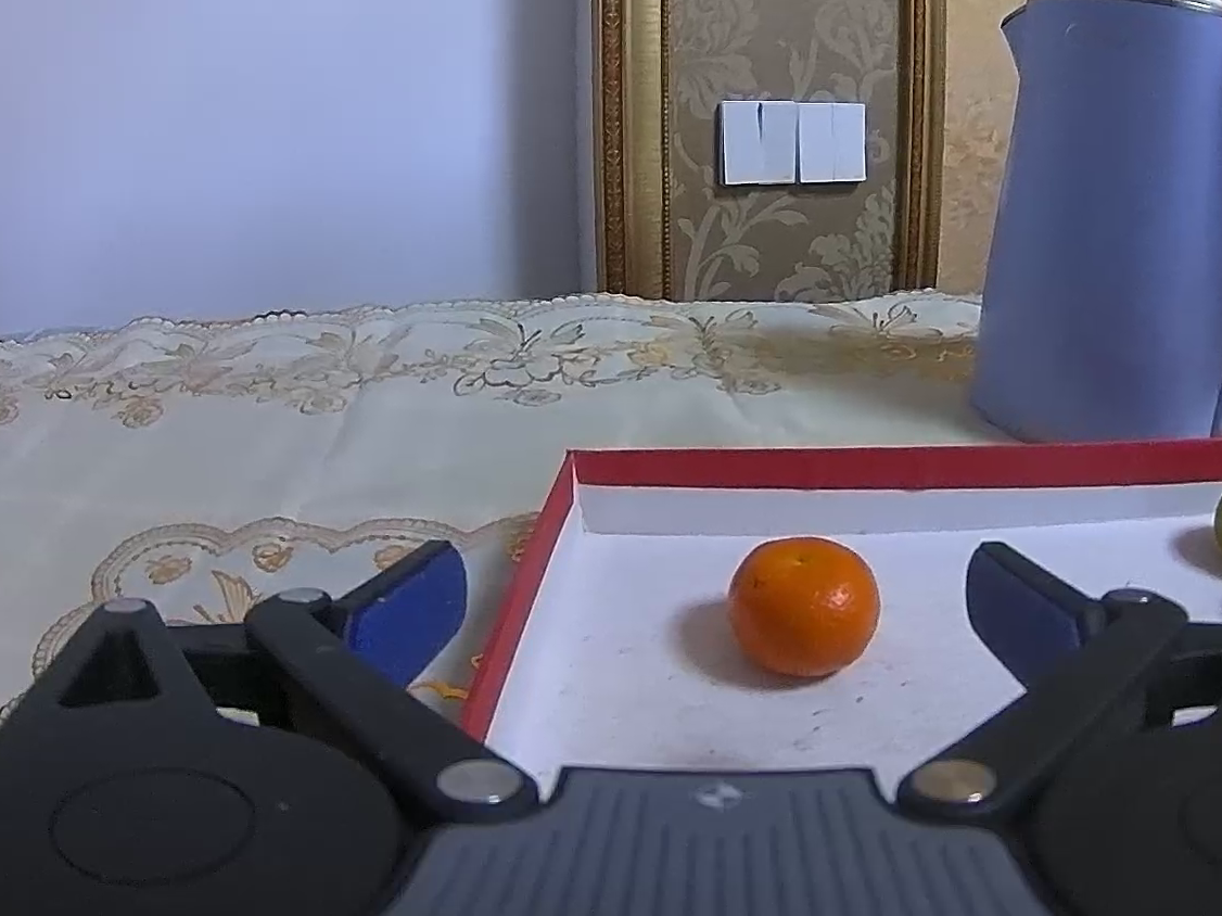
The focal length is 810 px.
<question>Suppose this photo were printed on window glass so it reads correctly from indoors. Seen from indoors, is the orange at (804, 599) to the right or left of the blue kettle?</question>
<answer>left</answer>
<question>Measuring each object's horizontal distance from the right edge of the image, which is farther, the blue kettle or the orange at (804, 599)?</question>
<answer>the orange</answer>
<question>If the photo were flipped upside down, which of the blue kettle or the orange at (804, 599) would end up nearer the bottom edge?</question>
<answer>the blue kettle</answer>
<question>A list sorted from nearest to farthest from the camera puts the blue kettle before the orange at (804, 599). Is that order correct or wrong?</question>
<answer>wrong</answer>
